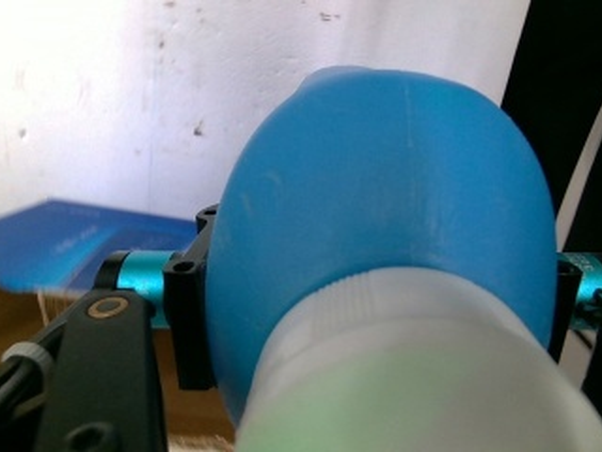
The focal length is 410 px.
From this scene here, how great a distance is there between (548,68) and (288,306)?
0.420 meters

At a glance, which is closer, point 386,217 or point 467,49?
point 386,217

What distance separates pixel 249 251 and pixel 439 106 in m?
0.049

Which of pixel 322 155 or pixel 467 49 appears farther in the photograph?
pixel 467 49

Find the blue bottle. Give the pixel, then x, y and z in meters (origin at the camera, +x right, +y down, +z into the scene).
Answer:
(386, 189), at (0.016, -0.007, 0.078)

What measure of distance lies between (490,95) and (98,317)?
14.16 inches

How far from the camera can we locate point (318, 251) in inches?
3.10

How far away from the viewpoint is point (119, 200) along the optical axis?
0.382 meters

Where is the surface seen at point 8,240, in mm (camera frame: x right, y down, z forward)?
(-200, 10, 284)

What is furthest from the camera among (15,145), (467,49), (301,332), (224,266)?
(15,145)

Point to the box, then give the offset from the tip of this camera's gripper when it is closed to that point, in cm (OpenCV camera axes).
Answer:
[59, 245], offset (-18.1, 0.6, 17.5)

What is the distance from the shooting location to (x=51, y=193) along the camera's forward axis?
382 mm

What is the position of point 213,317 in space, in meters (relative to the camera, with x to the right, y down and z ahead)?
(-0.019, 0.020, 0.090)

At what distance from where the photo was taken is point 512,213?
0.081 metres

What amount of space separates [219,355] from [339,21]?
0.315m

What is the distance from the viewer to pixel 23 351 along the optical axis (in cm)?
8.0

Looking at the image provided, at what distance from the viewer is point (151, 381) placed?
6.7cm

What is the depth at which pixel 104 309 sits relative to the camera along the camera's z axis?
0.276ft

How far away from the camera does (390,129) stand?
0.263 ft
